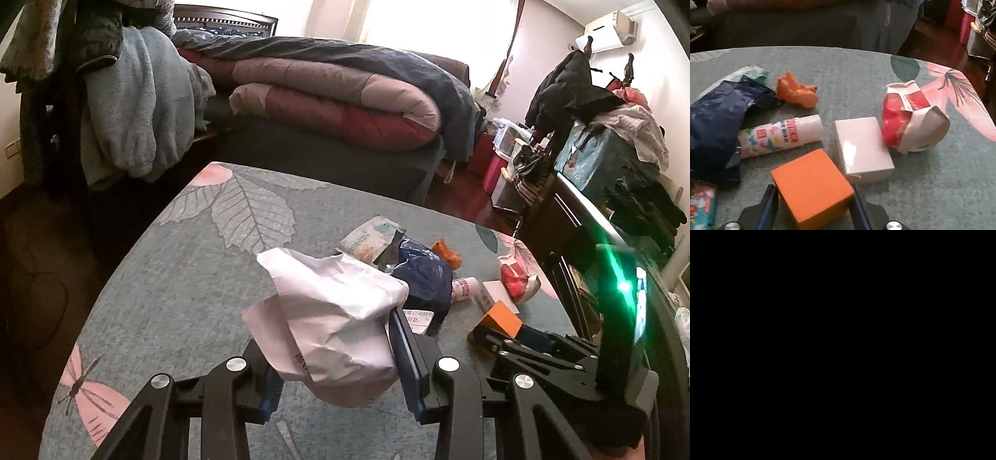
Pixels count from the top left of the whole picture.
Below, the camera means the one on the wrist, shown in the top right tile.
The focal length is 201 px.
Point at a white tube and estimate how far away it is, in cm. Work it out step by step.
Position in the image: (781, 135)
Edges: (777, 121), (783, 150)
Span in pixels = √((783 − 777)² + (150 − 121)²) = 30 px
True span ≈ 2.2 cm
Distance from the camera = focal length × true span ÷ span in pixels = 201 × 2.2 ÷ 30 = 14.7 cm
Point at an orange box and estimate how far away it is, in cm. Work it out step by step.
Position in the image: (812, 188)
Edges: (785, 204), (843, 174)
Span in pixels = √((843 − 785)² + (204 − 174)²) = 65 px
True span ≈ 3.5 cm
Distance from the camera = focal length × true span ÷ span in pixels = 201 × 3.5 ÷ 65 = 10.8 cm
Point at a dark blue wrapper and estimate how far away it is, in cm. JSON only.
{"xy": [706, 136], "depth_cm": 12.4}
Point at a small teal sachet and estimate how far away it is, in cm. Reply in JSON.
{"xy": [701, 211], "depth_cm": 12.0}
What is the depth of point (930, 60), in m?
1.286
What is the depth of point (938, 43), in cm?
151.9
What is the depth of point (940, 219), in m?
0.120
